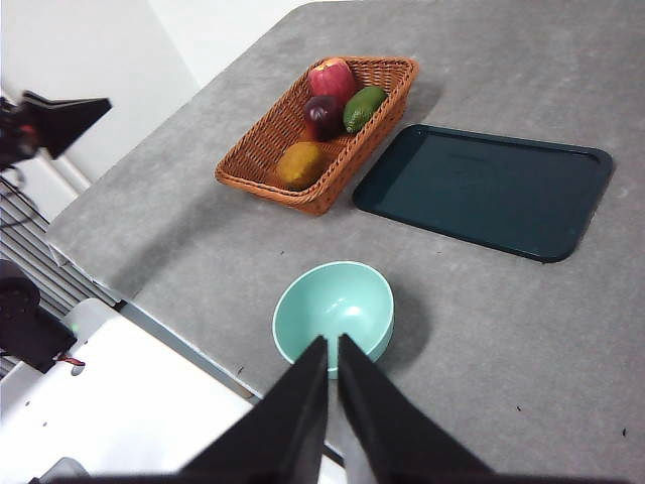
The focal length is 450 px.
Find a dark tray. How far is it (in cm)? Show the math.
Location: (520, 197)
Edge pixels: (383, 154), (591, 211)
Apparent size = √((591 - 383)² + (211 - 154)²) = 216 px
Actual size ≈ 26.8 cm
Depth = focal length × actual size / apparent size = 450 × 26.8 / 216 = 55.8 cm
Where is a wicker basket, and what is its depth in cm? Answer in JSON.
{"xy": [247, 168], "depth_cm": 66.7}
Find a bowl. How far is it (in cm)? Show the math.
Location: (339, 297)
Edge pixels: (281, 295), (390, 337)
Apparent size = √((390 - 281)² + (337 - 295)²) = 117 px
Actual size ≈ 11.8 cm
Depth = focal length × actual size / apparent size = 450 × 11.8 / 117 = 45.4 cm
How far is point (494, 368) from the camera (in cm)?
40.2
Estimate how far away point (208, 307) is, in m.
0.561
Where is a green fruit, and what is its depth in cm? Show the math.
Location: (366, 101)
Edge pixels: (346, 127), (376, 87)
Apparent size = √((376 - 346)² + (127 - 87)²) = 50 px
Actual size ≈ 7.0 cm
Depth = focal length × actual size / apparent size = 450 × 7.0 / 50 = 63.0 cm
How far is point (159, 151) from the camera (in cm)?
85.3
